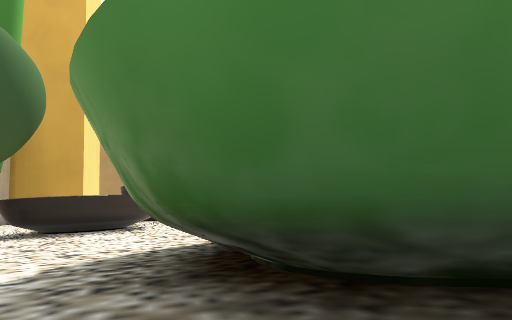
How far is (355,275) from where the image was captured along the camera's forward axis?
8.03 inches

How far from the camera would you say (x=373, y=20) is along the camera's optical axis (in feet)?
0.308

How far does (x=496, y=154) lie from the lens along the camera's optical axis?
9.6 cm

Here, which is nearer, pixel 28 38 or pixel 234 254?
pixel 234 254

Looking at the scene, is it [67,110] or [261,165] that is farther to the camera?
[67,110]

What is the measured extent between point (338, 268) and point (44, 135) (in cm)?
305.5

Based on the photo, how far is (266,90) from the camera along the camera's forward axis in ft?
0.377

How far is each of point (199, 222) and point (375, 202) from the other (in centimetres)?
9.6

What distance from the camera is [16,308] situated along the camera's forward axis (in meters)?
0.178

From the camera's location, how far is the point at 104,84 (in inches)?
6.75

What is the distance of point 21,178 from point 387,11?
3.129m

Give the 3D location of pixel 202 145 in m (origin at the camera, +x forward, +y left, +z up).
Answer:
(0.140, 0.021, 0.006)

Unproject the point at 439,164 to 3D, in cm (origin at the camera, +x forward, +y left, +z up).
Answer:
(10.2, -5.3, -0.1)

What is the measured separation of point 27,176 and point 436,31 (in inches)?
123.11

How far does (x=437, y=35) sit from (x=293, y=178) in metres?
0.061

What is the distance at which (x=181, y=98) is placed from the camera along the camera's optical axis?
137 mm

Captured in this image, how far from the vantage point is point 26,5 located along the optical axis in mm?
2827

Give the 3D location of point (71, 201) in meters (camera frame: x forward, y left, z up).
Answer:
(0.832, 0.436, -0.098)

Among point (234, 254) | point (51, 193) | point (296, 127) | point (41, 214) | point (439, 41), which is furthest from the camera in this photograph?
point (51, 193)

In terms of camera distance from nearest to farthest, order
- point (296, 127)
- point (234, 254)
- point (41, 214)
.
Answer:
point (296, 127)
point (234, 254)
point (41, 214)

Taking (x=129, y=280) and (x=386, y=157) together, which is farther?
(x=129, y=280)

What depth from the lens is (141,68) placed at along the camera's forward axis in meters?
0.144

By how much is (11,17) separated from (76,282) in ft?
3.589
